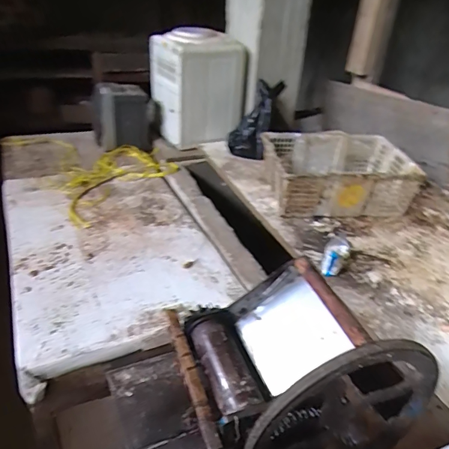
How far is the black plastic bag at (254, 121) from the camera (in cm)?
164.2
